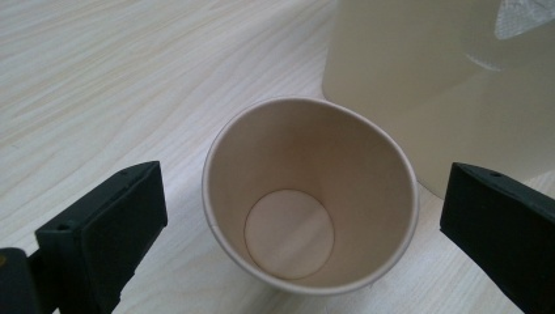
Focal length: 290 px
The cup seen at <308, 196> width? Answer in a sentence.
From the image, the width of the cup seen at <308, 196> is estimated at 7.4 cm.

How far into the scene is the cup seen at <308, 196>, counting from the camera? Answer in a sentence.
The depth of the cup seen at <308, 196> is 18.2 cm.

